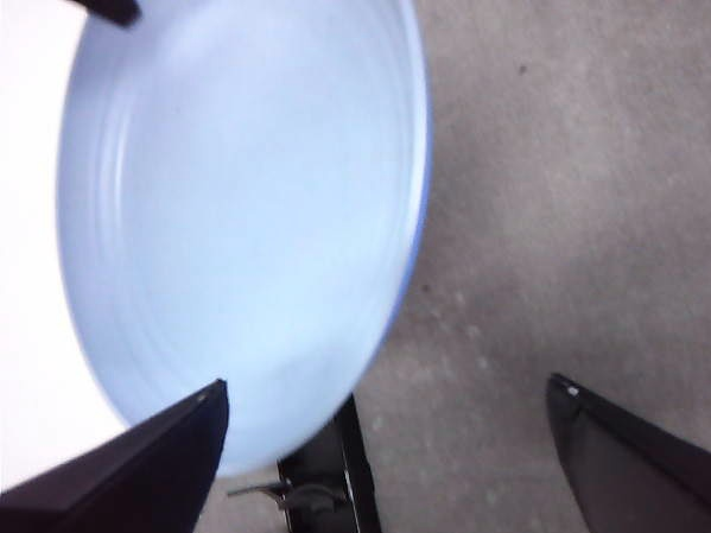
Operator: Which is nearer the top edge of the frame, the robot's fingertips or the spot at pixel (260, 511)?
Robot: the robot's fingertips
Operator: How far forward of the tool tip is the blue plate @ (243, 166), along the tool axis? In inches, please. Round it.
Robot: 4in
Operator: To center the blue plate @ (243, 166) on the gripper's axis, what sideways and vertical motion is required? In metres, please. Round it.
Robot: left 0.06m, then up 0.04m
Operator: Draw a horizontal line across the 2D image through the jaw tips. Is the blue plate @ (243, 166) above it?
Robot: yes
